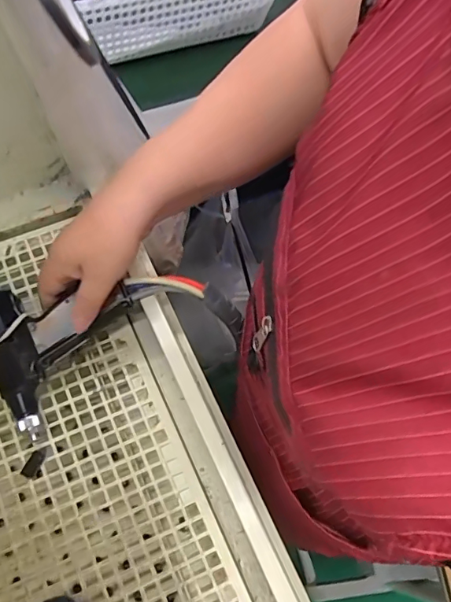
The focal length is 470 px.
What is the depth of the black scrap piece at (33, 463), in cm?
40.1
